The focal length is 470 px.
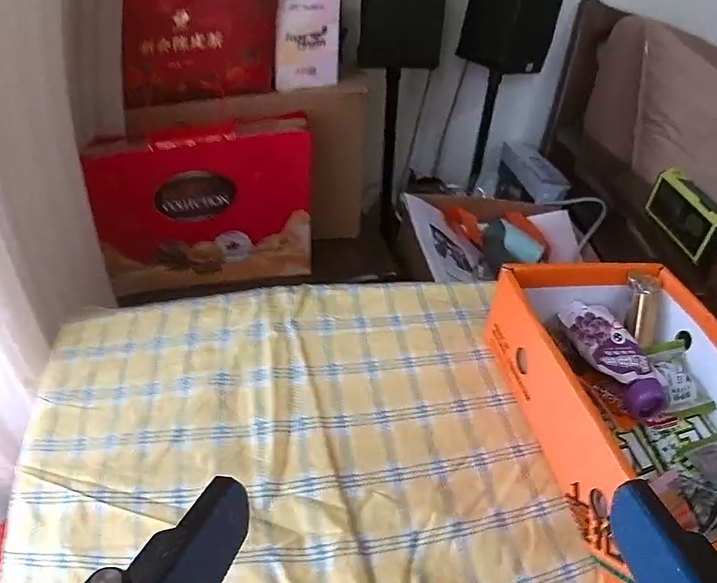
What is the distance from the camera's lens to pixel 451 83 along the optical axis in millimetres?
979

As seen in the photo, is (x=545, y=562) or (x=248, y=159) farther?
(x=248, y=159)

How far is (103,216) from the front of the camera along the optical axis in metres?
0.580

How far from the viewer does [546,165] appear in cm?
98.2

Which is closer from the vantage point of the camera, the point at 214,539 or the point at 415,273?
the point at 214,539

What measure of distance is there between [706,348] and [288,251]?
55.8cm

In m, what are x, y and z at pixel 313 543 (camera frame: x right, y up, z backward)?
(-0.030, -0.143, -0.242)

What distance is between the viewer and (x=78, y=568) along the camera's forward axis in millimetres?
215

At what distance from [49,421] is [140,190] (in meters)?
0.360

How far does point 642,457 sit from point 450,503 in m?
0.144

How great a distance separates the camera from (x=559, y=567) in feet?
0.741

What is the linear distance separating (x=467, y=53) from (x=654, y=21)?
45.0 centimetres

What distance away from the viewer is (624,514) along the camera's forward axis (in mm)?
84

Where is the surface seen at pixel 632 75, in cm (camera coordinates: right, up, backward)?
(56.8, 49.8, -81.5)

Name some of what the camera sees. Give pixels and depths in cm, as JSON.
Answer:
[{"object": "orange box", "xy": [530, 389], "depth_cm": 30.1}, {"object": "yellow checked cloth", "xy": [281, 432], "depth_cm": 30.3}, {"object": "purple spouted pouch", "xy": [612, 350], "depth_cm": 31.8}, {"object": "brown sofa", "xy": [712, 122], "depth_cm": 76.0}]

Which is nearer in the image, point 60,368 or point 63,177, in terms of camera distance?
point 60,368

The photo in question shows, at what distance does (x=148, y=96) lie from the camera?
587mm

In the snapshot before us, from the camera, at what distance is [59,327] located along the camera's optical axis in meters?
0.400
